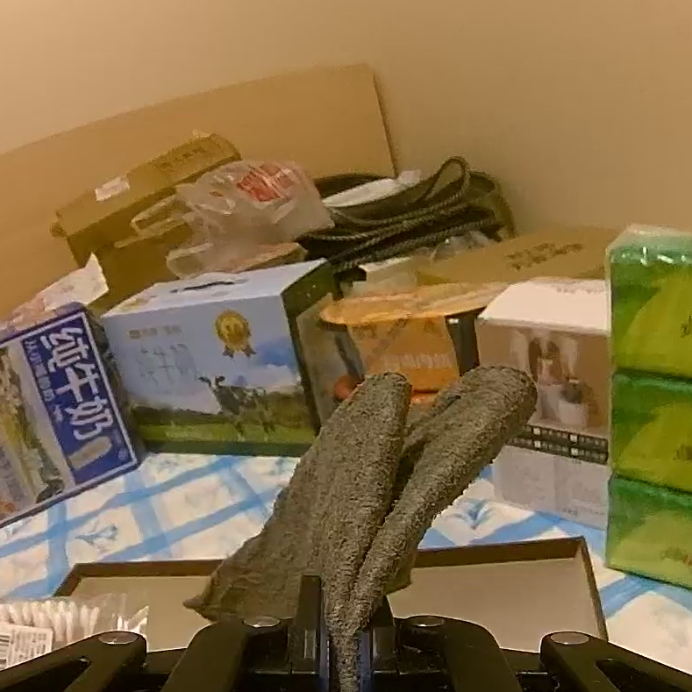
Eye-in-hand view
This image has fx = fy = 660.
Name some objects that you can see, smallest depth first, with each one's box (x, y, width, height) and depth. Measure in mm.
open cardboard box: [55, 538, 551, 113]; 374 mm
white box: [477, 279, 134, 248]; 483 mm
blue milk box: [101, 260, 244, 194]; 741 mm
brown cardboard box: [417, 227, 202, 57]; 1043 mm
white plastic bag: [166, 161, 165, 117]; 1163 mm
brown cardboard box: [54, 135, 185, 168]; 1245 mm

